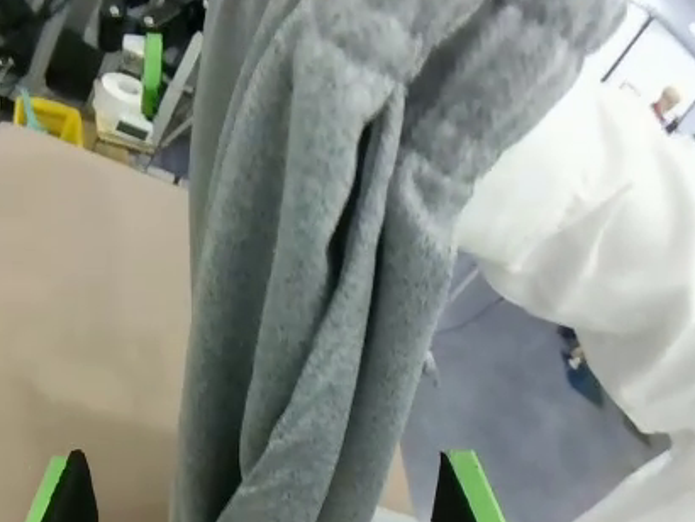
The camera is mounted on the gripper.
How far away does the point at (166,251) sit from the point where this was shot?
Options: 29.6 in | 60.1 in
29.6 in

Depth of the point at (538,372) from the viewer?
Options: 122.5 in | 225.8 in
122.5 in

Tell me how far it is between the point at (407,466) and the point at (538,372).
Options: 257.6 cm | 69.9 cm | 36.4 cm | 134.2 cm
134.2 cm

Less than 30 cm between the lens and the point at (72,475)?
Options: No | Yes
Yes

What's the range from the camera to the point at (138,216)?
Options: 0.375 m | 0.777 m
0.777 m

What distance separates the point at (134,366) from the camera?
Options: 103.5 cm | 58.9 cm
58.9 cm

